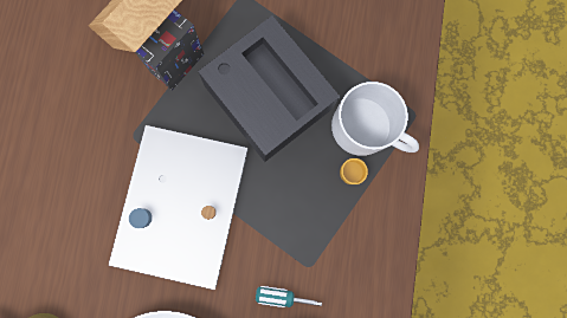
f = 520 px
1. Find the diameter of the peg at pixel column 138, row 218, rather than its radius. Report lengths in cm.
2.5
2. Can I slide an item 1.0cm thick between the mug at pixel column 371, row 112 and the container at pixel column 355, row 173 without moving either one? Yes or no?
no
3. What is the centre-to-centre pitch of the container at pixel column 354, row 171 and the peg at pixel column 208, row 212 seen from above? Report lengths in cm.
19.5
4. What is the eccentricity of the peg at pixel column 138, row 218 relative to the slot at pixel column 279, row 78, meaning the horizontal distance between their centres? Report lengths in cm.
24.3
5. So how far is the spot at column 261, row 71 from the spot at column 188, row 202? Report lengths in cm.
19.3
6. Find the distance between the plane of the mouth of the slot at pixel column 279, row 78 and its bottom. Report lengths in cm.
2.5
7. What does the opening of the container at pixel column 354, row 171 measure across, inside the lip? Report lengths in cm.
3.0
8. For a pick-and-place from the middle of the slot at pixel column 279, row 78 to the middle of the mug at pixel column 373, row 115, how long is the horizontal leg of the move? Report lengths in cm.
12.1
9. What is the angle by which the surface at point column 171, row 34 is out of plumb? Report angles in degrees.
90
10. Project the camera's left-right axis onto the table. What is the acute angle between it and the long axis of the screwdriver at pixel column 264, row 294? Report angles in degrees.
8
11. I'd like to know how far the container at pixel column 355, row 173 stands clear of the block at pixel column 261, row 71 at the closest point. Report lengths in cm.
6.6
